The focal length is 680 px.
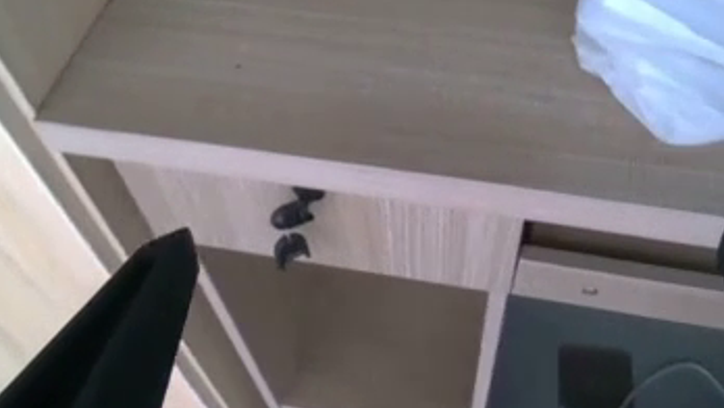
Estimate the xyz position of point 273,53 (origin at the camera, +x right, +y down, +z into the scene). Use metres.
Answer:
(-0.057, -0.096, 0.452)

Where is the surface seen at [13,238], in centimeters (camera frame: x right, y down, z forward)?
(-26.6, 2.7, 52.7)

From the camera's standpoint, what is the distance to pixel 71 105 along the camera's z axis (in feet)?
1.427

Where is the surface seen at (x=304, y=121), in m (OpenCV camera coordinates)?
(-0.034, -0.048, 0.415)

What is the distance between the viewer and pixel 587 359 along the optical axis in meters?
0.999

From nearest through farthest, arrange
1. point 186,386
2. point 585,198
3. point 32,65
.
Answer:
point 585,198 < point 32,65 < point 186,386

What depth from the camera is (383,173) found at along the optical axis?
1.288ft

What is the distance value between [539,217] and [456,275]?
0.112 metres

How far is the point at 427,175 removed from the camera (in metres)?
0.386

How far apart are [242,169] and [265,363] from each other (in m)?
0.430

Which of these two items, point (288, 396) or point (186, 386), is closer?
point (186, 386)

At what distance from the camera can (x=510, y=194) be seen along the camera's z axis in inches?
15.07

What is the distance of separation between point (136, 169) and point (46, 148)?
0.056 m

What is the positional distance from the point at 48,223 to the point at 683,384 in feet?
2.877

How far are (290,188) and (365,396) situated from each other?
0.518 meters

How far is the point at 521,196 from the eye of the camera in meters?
0.382

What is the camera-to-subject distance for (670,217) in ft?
1.202

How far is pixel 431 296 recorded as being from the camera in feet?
3.216

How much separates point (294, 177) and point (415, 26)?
0.442 feet

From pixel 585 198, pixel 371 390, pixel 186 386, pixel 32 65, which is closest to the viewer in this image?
pixel 585 198

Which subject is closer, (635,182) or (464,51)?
(635,182)

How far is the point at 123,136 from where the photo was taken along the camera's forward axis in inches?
16.55

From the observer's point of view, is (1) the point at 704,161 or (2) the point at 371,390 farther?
(2) the point at 371,390
